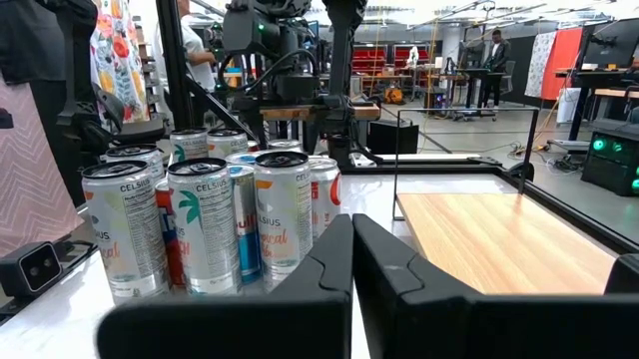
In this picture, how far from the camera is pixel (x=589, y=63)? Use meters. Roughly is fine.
Approximately 3.26 m.
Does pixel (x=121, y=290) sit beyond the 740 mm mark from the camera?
No.
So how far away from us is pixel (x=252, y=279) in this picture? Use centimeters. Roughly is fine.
Approximately 38 cm.
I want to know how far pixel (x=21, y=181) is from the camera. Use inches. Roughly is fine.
Approximately 60 in.
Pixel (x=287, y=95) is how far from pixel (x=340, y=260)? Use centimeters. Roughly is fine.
Approximately 47 cm.
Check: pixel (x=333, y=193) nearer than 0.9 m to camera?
Yes.
